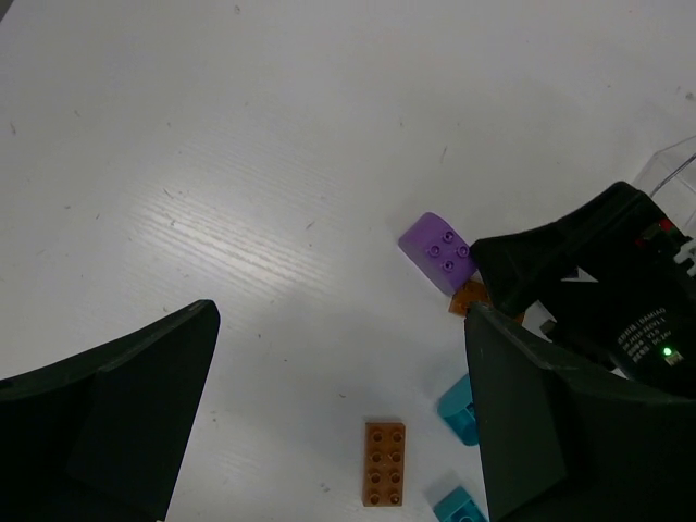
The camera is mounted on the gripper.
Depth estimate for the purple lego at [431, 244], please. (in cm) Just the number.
32.6
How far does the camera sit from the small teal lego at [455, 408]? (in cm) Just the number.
32.6
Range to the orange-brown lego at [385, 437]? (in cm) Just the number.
34.0
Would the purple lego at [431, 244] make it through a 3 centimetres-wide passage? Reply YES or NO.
NO
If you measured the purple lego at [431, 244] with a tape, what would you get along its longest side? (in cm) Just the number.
5.9
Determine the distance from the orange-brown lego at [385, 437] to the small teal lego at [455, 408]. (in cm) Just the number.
6.1
